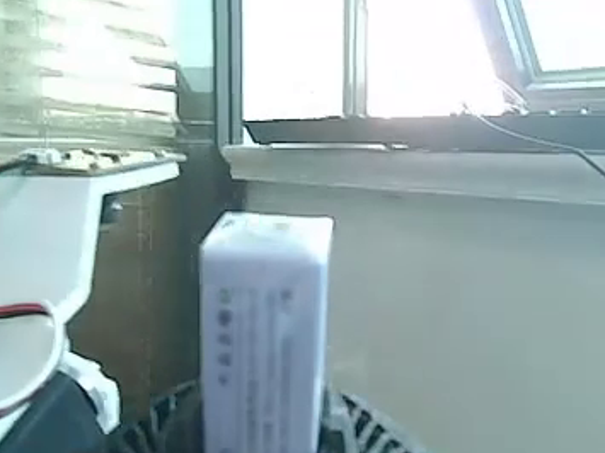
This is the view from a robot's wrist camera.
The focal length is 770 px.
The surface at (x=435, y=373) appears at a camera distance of 58.4 cm.
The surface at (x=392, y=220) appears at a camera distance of 60.5 cm.
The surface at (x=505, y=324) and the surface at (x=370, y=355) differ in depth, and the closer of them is the surface at (x=505, y=324).
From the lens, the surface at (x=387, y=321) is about 61.8 cm away.
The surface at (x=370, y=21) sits 86.7 cm from the camera.
